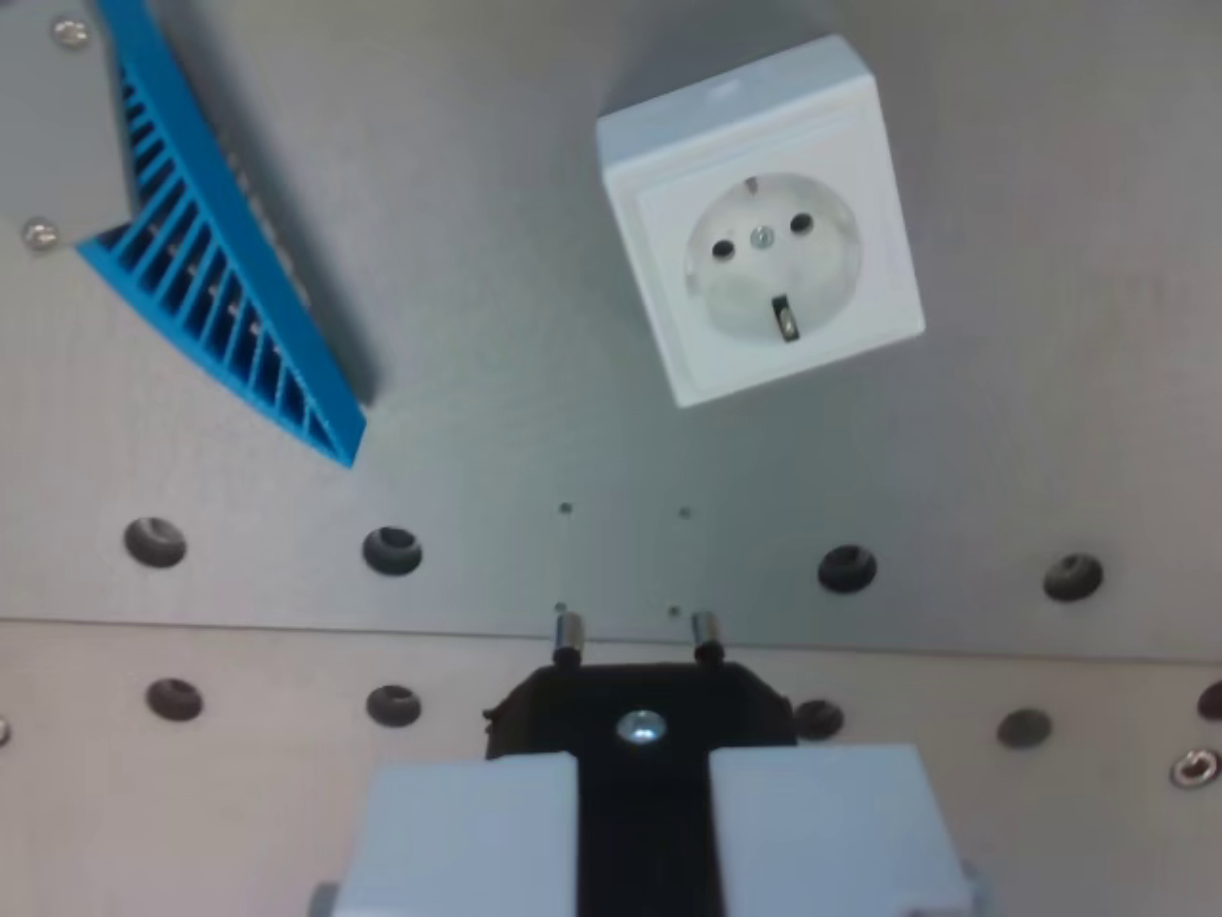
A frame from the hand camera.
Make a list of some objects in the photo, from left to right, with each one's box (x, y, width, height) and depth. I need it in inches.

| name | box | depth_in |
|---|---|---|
| blue plastic bracket | [78, 0, 287, 466] | 11.4 |
| white power socket | [598, 36, 326, 371] | 10.6 |

